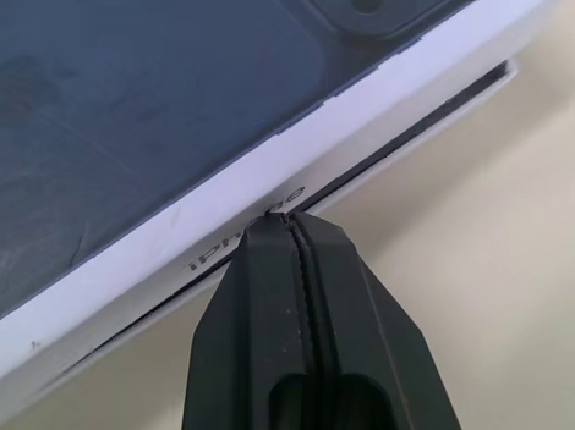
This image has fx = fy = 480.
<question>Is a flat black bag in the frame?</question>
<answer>No.</answer>
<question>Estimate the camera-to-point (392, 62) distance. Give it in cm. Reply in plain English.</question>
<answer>The z-distance from the camera to point (392, 62) is 9.5cm.</answer>
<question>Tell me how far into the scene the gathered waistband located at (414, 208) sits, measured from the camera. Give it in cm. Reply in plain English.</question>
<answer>I don't see any gathered waistband in this image.</answer>
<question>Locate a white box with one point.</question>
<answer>(494, 87)</answer>
